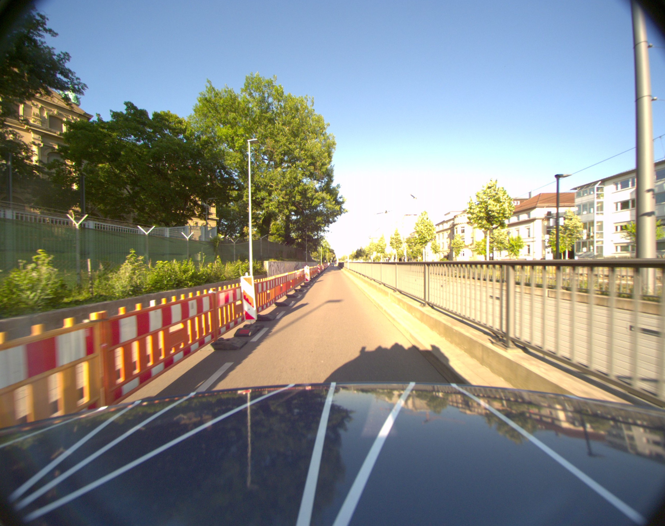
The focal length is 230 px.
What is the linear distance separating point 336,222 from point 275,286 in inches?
1157

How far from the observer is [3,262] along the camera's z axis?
18.5ft

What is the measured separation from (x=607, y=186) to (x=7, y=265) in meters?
58.7

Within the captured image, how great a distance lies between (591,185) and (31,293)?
5773 centimetres

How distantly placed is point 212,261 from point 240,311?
9.91 metres

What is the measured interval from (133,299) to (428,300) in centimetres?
766

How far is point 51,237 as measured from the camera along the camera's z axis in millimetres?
6566

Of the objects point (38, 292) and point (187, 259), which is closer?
point (38, 292)

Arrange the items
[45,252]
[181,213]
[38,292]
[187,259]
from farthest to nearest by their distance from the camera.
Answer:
[181,213]
[187,259]
[45,252]
[38,292]

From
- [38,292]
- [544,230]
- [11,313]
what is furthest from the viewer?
[544,230]

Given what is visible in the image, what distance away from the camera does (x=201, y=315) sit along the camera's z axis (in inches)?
159

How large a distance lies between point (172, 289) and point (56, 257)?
2937 millimetres

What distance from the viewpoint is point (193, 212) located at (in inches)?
1306

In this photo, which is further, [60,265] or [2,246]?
[60,265]

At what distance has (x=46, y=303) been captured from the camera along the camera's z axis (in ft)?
14.6

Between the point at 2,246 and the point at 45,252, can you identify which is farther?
the point at 45,252

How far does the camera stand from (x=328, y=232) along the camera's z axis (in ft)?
145

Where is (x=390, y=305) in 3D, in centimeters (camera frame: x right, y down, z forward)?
(186, 130, 760)

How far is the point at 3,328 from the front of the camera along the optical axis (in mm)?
3693

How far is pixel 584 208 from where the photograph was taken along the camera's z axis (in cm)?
3870

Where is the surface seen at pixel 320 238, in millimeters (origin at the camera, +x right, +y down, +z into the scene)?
(-2579, -5081, 44344)

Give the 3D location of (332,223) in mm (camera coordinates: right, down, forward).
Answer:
(-213, -6280, 35133)

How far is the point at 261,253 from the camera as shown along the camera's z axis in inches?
851
